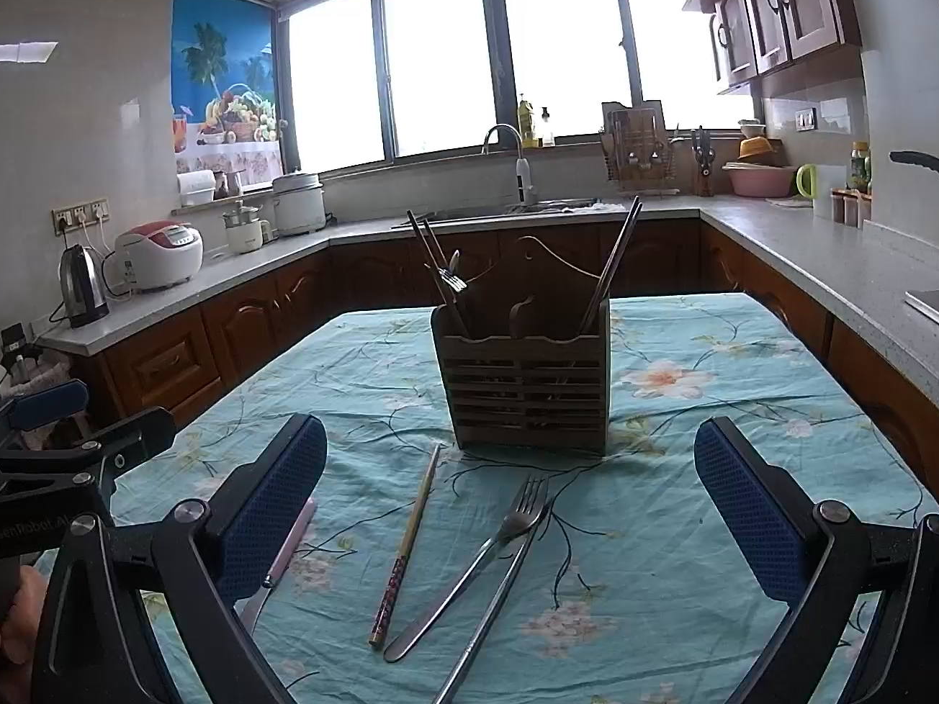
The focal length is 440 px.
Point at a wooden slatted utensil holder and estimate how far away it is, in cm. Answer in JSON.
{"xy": [536, 391], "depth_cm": 37.3}
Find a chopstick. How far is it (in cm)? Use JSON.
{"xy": [384, 615], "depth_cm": 21.9}
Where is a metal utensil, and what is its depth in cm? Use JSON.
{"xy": [528, 504], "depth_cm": 32.1}
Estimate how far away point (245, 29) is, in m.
1.864
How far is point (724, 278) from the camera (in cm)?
120.2
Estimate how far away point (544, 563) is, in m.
0.262
